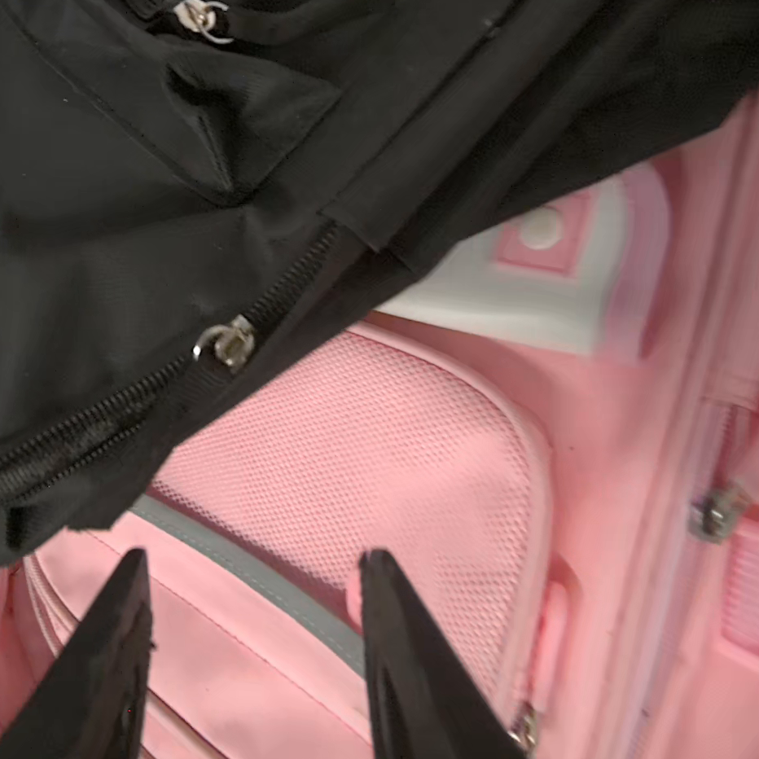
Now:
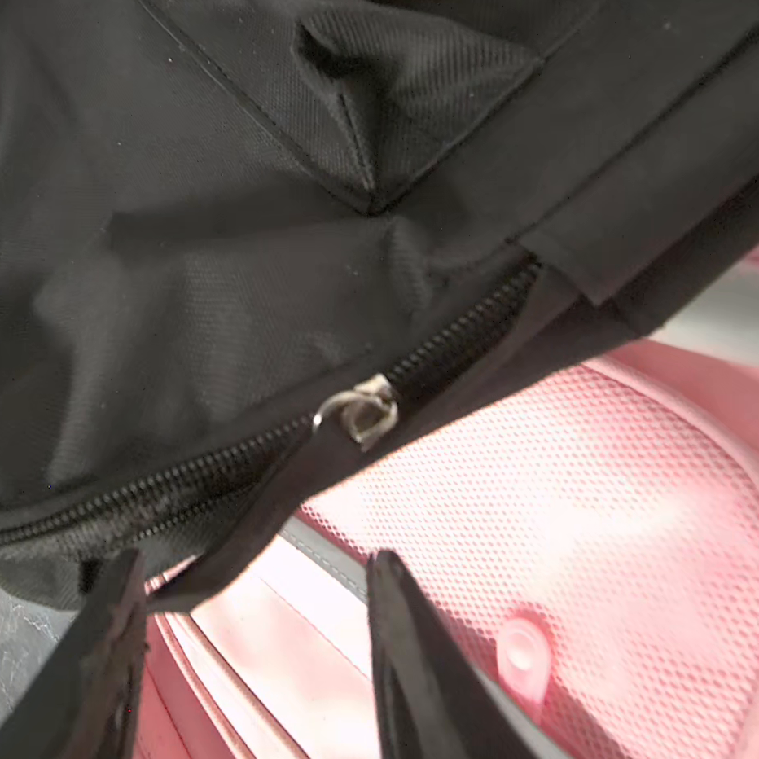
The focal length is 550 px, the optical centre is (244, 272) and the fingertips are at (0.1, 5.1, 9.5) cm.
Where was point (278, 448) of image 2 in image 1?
[170, 377]
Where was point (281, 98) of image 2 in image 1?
[158, 126]
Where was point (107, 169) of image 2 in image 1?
[3, 196]
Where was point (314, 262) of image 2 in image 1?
[189, 243]
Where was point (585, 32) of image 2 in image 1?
[368, 72]
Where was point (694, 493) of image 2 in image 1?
[477, 440]
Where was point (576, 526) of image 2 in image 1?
[399, 481]
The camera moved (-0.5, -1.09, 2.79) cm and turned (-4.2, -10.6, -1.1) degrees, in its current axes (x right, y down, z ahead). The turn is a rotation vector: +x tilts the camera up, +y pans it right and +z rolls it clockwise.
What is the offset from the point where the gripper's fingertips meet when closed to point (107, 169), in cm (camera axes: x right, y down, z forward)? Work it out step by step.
Match in image 1: (3, 196)
Lens distortion: small, but non-square pixels can throw off triangulation
Depth ≈ 18.5 cm
Right of the camera ≈ -4.6 cm
Down from the camera ≈ -3.2 cm
Offset = (right, down, depth) − fingertips = (-4.6, -3.2, 18.5) − (0.1, 5.1, 9.5) = (-4.7, -8.3, 9.0) cm
Between the fingers? no
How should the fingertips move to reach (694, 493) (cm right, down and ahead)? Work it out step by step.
Match in image 1: (477, 440)
Lens distortion: small
Corrected for the turn = (477, 440) rotated by (4.2, 10.6, 1.1) degrees = (599, 417)
Parallax in x = 599 − 694 = -95 px
Pixels from centre = 599 − 244 = 355 px
Depth = (focal length × move right − pixels from centre × move ahead) / parallax = (550 × (-0.5) − 355 × 2.79) / (-95) = (-275 − 990.45) / (-95) = -1265.45 / (-95) = 13.3 cm
Right of the camera ≈ 10.9 cm
Down from the camera ≈ 5.0 cm
Offset = (right, down, depth) − fingertips = (10.9, 5.0, 13.3) − (0.1, 5.1, 9.5) = (10.8, -0.1, 3.8) cm
Between the fingers? no
